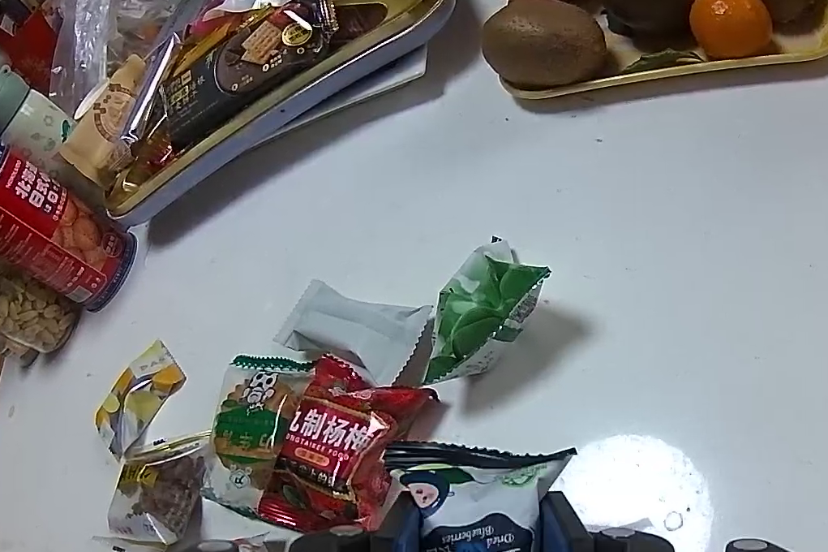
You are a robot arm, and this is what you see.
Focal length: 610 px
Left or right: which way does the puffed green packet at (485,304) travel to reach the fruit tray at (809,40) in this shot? Right
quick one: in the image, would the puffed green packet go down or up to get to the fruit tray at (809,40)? Up
